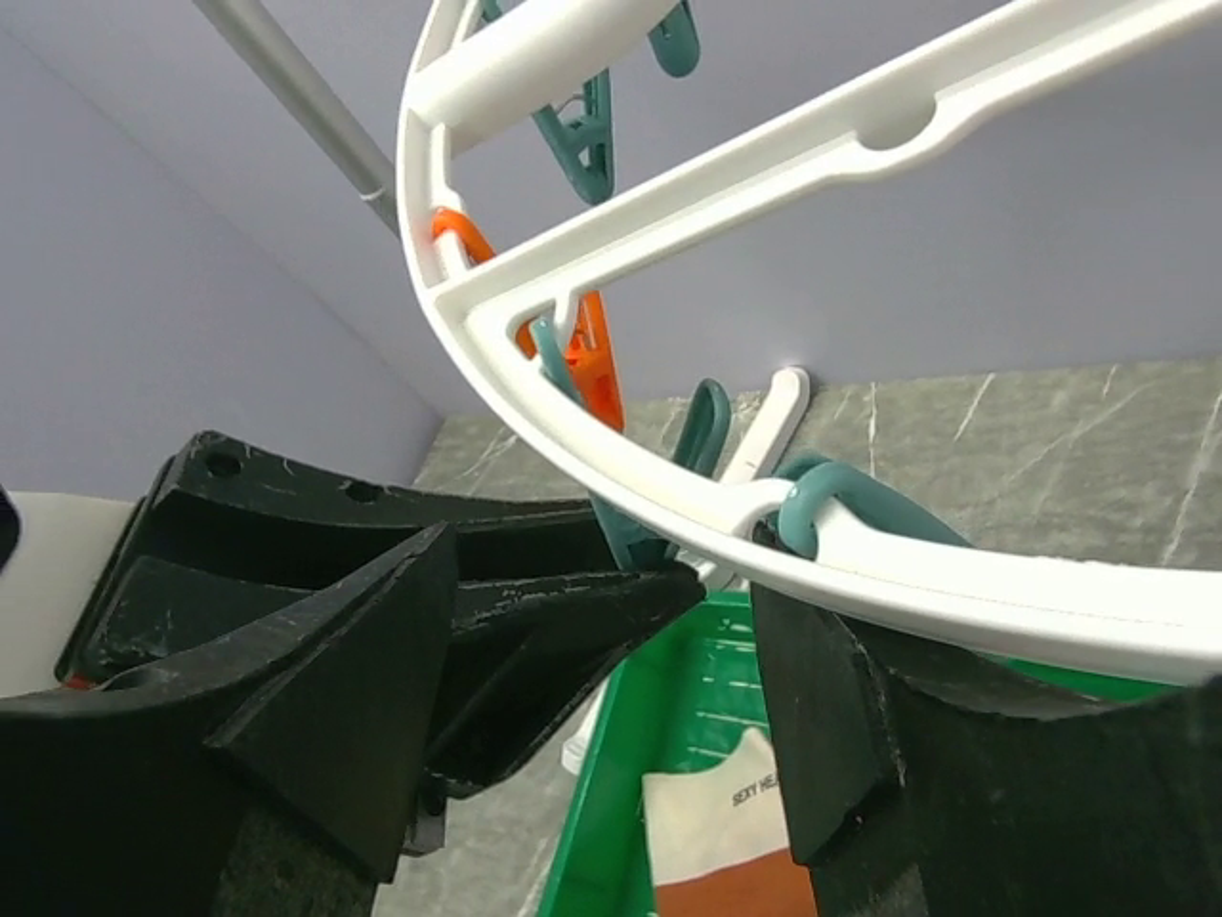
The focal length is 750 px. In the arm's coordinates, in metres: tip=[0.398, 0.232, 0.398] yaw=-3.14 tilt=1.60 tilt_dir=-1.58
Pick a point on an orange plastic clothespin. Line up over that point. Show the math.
Orange plastic clothespin: at (592, 362)
Where the gripper would land: (989, 904)
Error right in the picture ≈ 0.015 m (measured in the arm's xy plane; from this camera angle, the point appears left of the landing spot)
Error up in the picture ≈ 0.020 m
Picture right, in the arm's axes = (cos(yaw), sin(yaw)) = (cos(-3.14), sin(-3.14)) = (-1.000, -0.002)
Picture up, in the arm's axes = (-sin(yaw), cos(yaw)) = (0.002, -1.000)
Move = error right × picture right + error up × picture up = 0.015 × (-1.000, -0.002) + 0.020 × (0.002, -1.000) = (-0.015, -0.020) m
New position = tip + move = (0.398, 0.232) + (-0.015, -0.020) = (0.383, 0.212) m
Length of the move = √((-0.015)² + (-0.020)²) = 0.025 m
Lined up before the move (within 0.02 m)? 0.025 ≥ 0.02, so no
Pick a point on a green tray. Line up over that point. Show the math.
Green tray: at (684, 696)
Where the gripper would land: (989, 904)
Error right in the picture ≈ -0.171 m
Error up in the picture ≈ 0.148 m
Picture right, in the arm's axes = (cos(yaw), sin(yaw)) = (cos(-3.14), sin(-3.14)) = (-1.000, -0.002)
Picture up, in the arm's axes = (-sin(yaw), cos(yaw)) = (0.002, -1.000)
Move = error right × picture right + error up × picture up = -0.171 × (-1.000, -0.002) + 0.148 × (0.002, -1.000) = (0.171, -0.148) m
New position = tip + move = (0.398, 0.232) + (0.171, -0.148) = (0.569, 0.084) m
Length of the move = √(0.171² + (-0.148)²) = 0.226 m
Lined up before the move (within 0.02 m)? 0.226 ≥ 0.02, so no
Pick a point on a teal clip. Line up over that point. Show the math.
Teal clip: at (579, 138)
Where the gripper would land: (989, 904)
Error right in the picture ≈ 0.015 m (measured in the arm's xy plane; from this camera angle, the point appears left of the landing spot)
Error up in the picture ≈ 0.089 m
Picture right, in the arm's axes = (cos(yaw), sin(yaw)) = (cos(-3.14), sin(-3.14)) = (-1.000, -0.002)
Picture up, in the arm's axes = (-sin(yaw), cos(yaw)) = (0.002, -1.000)
Move = error right × picture right + error up × picture up = 0.015 × (-1.000, -0.002) + 0.089 × (0.002, -1.000) = (-0.015, -0.089) m
New position = tip + move = (0.398, 0.232) + (-0.015, -0.089) = (0.383, 0.143) m
Length of the move = √((-0.015)² + (-0.089)²) = 0.090 m
Lined up before the move (within 0.02 m)? 0.090 ≥ 0.02, so no
